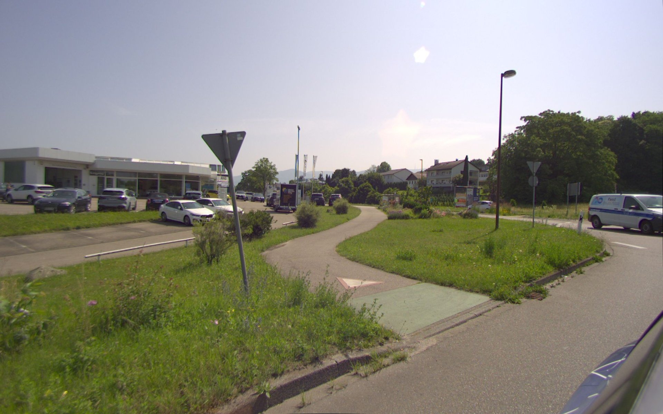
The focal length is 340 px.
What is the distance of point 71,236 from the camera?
55.2 feet

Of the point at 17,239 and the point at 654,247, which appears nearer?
the point at 654,247

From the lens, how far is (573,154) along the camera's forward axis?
7312 centimetres

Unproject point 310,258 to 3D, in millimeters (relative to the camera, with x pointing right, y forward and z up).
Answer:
(-488, 10057, -1557)

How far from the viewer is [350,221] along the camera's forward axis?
2351 cm

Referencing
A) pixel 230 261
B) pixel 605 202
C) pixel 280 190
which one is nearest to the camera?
pixel 230 261

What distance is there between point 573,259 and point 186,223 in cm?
1973

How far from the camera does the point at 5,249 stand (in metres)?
13.8

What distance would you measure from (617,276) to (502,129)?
13080 millimetres

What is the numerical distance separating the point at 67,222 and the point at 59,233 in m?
1.76

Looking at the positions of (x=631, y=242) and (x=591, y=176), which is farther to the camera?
(x=591, y=176)

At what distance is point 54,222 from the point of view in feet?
61.3

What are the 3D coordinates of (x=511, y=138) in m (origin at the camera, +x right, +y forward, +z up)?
(42.39, 78.85, 14.36)

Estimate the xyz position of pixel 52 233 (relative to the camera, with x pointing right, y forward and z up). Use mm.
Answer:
(-14112, 17605, -1520)

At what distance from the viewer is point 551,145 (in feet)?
253

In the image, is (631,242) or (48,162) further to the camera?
(48,162)

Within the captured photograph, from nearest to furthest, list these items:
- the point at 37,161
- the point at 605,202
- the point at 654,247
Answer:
the point at 654,247 < the point at 605,202 < the point at 37,161

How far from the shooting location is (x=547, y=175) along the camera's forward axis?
74.9 m

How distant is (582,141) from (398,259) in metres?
83.8

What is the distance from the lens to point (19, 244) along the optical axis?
1482cm

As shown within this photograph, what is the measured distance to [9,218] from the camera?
17919 mm

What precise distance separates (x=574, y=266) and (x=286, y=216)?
21704 mm

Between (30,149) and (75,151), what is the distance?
403 cm
